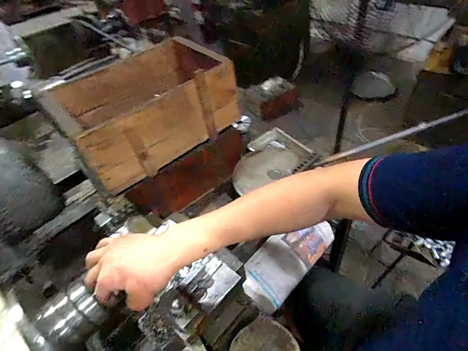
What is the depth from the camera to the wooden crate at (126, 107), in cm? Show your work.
Edge pixels: (72, 146), (231, 62)
True size across the line of sight ≈ 41.8 cm
Apparent size = √((231 - 72)² + (146 - 62)²) = 180 px
Focal length ≈ 290 px
Depth = focal length × true size / apparent size = 290 × 41.8 / 180 = 67.3 cm
